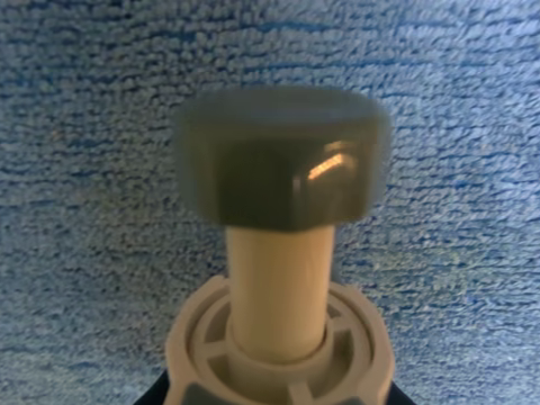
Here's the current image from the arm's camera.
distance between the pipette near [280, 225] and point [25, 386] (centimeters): 12.2
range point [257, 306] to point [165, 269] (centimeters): 4.2
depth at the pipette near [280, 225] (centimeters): 6.9
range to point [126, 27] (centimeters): 7.9
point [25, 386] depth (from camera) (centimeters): 12.6
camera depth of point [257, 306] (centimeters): 7.2
